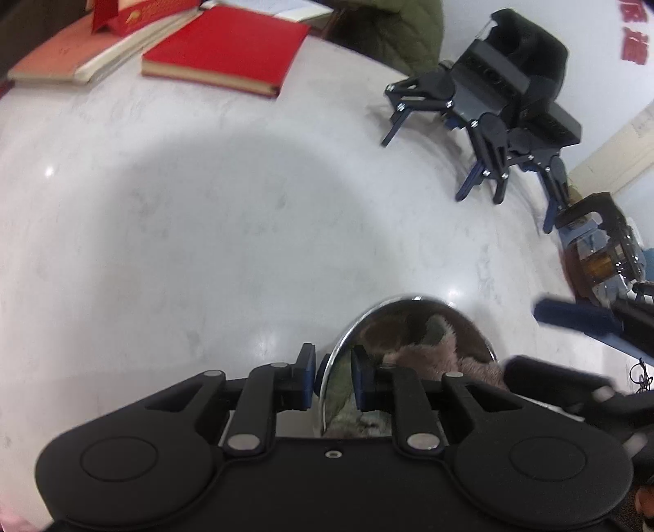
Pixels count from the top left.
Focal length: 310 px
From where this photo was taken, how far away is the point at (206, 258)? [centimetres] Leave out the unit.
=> 20.0
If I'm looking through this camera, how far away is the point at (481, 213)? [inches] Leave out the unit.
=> 13.6
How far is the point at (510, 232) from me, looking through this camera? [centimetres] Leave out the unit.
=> 36.0
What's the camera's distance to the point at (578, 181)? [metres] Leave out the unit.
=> 1.737
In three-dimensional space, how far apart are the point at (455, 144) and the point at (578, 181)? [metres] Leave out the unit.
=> 2.281
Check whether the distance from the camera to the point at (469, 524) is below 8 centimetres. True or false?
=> true
